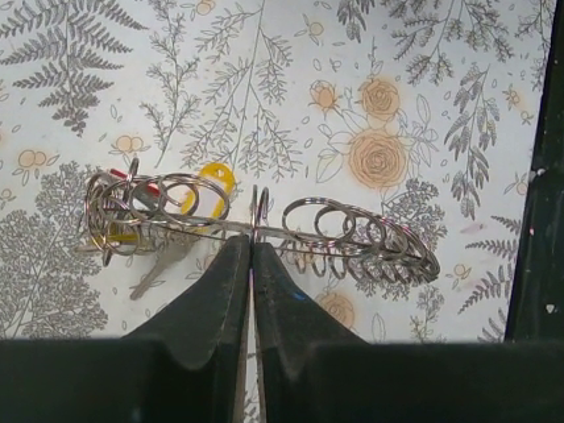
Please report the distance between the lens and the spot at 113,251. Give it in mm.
308

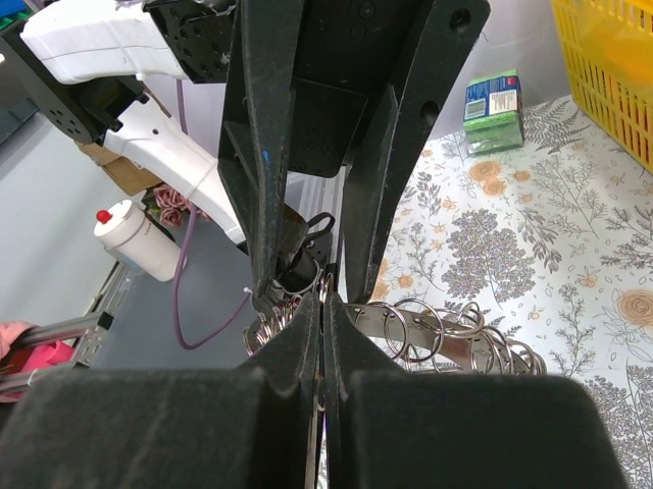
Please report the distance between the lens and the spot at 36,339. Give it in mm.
861

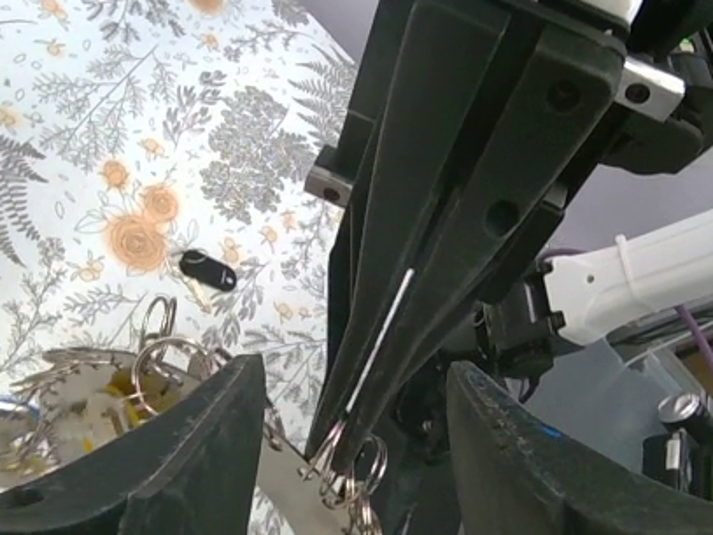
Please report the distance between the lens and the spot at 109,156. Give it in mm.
513

